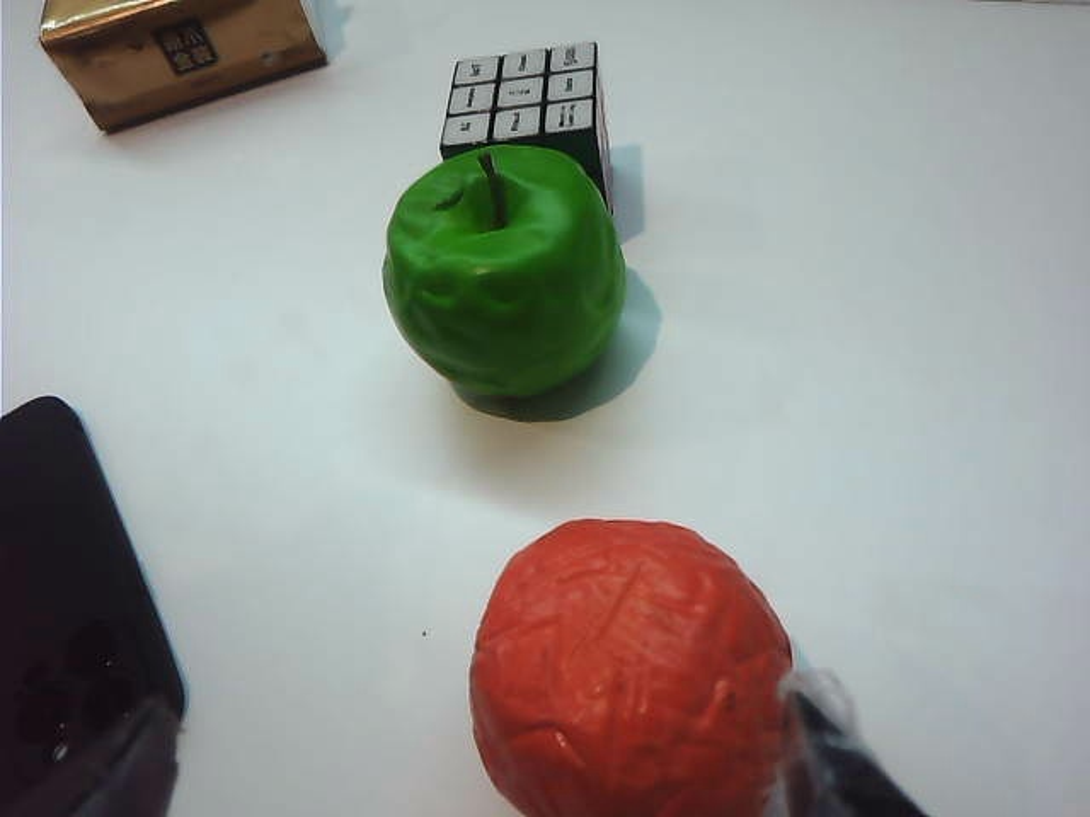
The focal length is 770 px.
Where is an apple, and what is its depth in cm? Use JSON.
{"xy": [504, 262], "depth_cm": 22.3}
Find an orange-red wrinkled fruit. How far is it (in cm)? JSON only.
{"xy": [634, 656], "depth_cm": 14.8}
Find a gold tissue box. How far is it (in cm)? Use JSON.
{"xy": [142, 60], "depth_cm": 41.8}
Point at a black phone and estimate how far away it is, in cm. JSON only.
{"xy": [86, 647], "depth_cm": 23.9}
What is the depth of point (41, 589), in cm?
25.5
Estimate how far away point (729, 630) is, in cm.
15.4
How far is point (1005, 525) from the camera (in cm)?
22.0
